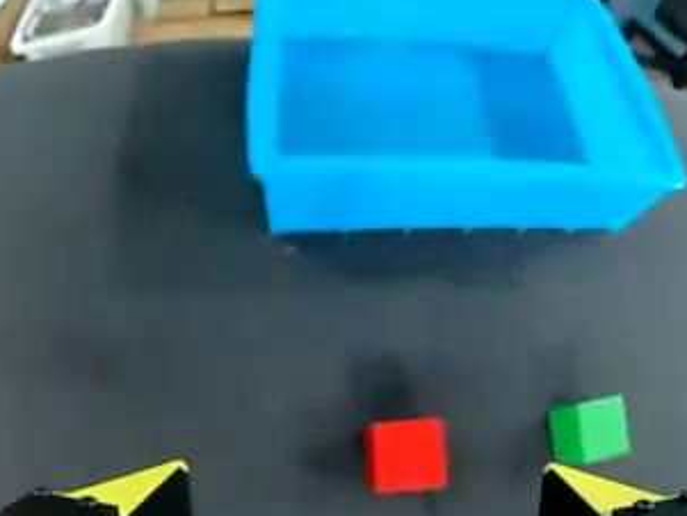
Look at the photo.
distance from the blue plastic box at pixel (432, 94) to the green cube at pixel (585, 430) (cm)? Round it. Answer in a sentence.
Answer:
Taking depth into account, the blue plastic box at pixel (432, 94) and the green cube at pixel (585, 430) are 22 centimeters apart.
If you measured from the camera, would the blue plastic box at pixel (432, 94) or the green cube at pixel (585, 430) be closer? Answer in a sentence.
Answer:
The nearer to the camera, of the blue plastic box at pixel (432, 94) and the green cube at pixel (585, 430), is the green cube.
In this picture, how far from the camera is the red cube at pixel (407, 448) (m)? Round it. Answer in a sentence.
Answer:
The depth of the red cube at pixel (407, 448) is 0.20 meters.
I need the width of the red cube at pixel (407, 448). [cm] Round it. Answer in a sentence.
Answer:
The breadth of the red cube at pixel (407, 448) is about 3 centimeters.
